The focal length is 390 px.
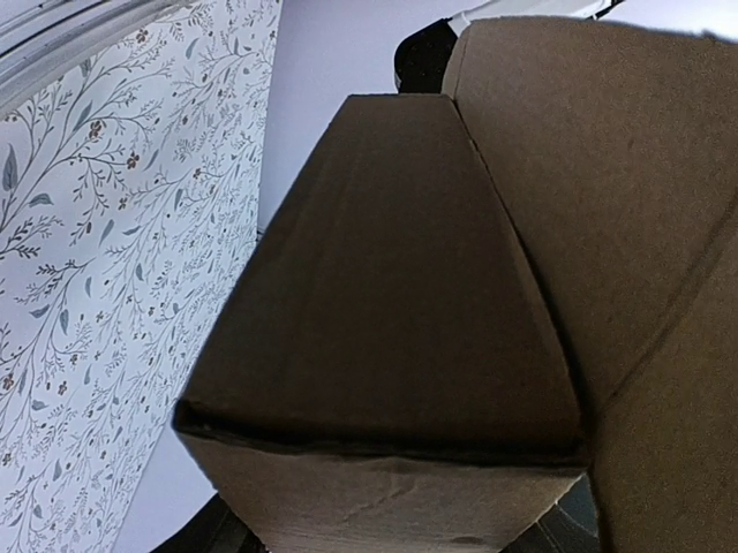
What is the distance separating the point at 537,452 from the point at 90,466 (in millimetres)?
608

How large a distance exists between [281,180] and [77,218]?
0.60 meters

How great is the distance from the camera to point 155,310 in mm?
519

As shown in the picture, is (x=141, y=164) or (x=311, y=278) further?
(x=141, y=164)

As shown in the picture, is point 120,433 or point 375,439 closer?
point 375,439

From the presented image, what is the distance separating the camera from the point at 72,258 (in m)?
0.29

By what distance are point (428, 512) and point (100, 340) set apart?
47.2 cm

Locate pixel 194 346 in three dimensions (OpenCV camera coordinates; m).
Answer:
(-0.367, 0.150, 0.755)

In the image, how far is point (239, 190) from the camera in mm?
704

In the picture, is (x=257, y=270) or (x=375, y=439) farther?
(x=257, y=270)

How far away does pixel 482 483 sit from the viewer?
41mm

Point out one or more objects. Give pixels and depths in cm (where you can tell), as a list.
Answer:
- raised panel [623,207]
- box [392,300]: 5.6 cm

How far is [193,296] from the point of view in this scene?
664 mm

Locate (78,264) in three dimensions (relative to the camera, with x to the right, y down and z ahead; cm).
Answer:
(-28.0, -0.9, 30.7)

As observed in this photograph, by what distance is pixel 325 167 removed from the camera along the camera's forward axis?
9.5cm

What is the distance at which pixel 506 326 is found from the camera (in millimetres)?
52

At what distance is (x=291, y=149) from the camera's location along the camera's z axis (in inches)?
30.79

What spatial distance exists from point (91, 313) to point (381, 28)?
574mm
